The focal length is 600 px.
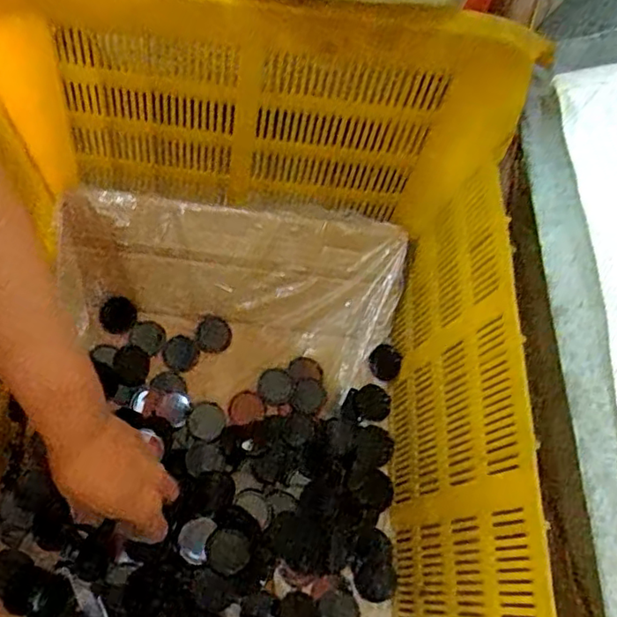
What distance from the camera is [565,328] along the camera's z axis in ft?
1.28

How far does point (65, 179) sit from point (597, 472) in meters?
0.47

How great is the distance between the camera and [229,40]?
42.6 centimetres

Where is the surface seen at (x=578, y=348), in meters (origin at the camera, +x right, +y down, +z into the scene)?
(0.160, 0.023, 0.380)

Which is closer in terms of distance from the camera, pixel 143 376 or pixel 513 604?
pixel 513 604

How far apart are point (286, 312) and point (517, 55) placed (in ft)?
0.94

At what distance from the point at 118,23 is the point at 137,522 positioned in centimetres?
35.8

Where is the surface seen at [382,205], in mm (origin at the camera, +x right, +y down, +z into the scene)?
(68, -98, 572)

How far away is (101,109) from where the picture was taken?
48.3 centimetres

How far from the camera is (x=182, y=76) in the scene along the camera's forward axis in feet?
1.50

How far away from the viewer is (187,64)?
449mm

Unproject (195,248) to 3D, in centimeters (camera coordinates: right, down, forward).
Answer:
(-10.7, -5.7, 55.0)

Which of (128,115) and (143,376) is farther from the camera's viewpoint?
(143,376)

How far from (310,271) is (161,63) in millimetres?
229

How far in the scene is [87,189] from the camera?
0.53 metres

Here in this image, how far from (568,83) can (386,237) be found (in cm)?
19.8

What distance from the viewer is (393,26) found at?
0.41m

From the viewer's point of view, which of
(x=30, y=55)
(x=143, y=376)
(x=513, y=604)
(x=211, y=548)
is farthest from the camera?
(x=143, y=376)

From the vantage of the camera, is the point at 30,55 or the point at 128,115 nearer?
the point at 30,55

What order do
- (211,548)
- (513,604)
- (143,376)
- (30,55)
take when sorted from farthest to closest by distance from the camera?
(143,376) > (211,548) > (30,55) > (513,604)

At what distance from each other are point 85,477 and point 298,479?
0.20m

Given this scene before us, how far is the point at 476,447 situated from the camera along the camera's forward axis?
0.44 m

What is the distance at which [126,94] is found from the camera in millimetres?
468
